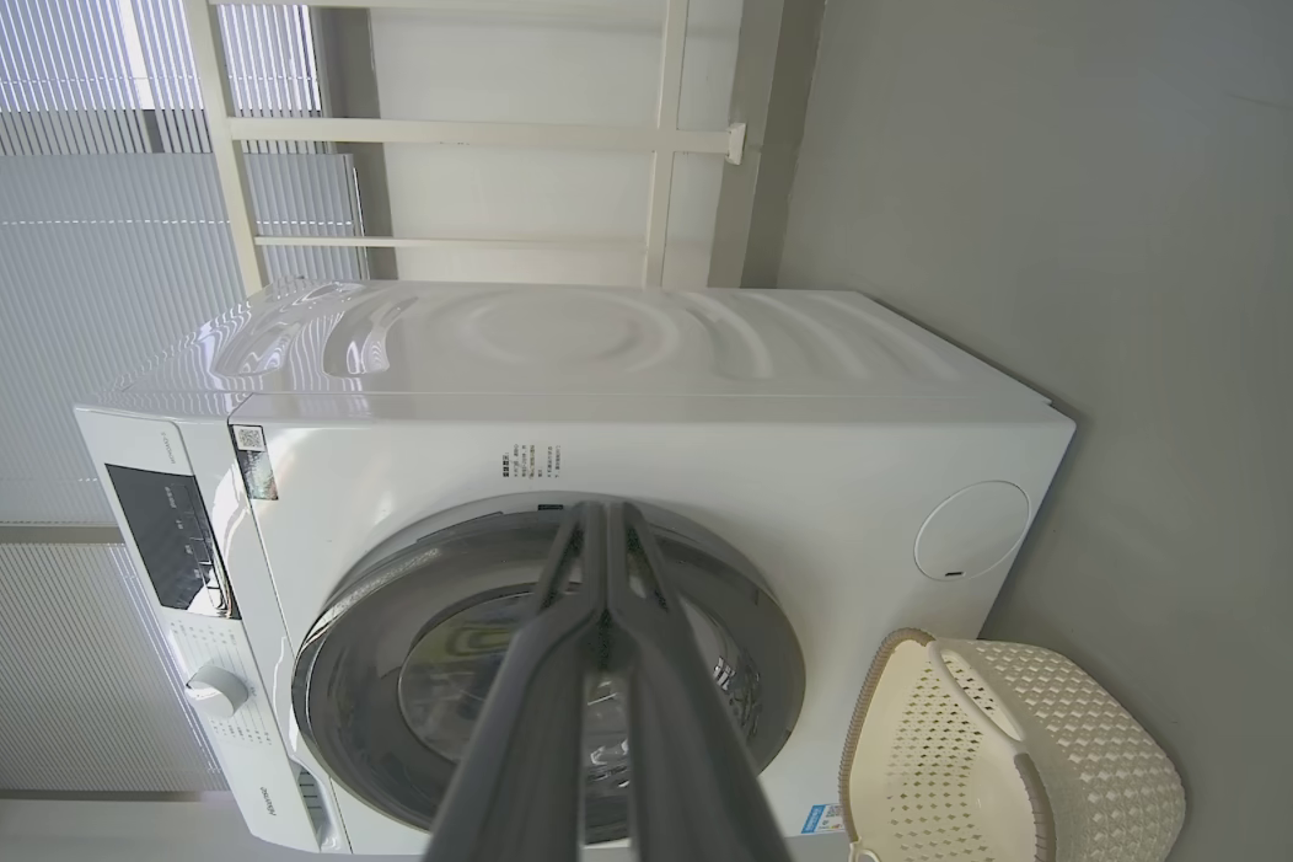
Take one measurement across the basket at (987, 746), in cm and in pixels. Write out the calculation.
Real size ≈ 27.3 cm
Edges: (846, 746), (1157, 746)
Size in the image = 1157 - 846 = 311 px
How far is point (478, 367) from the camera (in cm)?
52.5
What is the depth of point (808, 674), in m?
0.595
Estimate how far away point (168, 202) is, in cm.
110.3
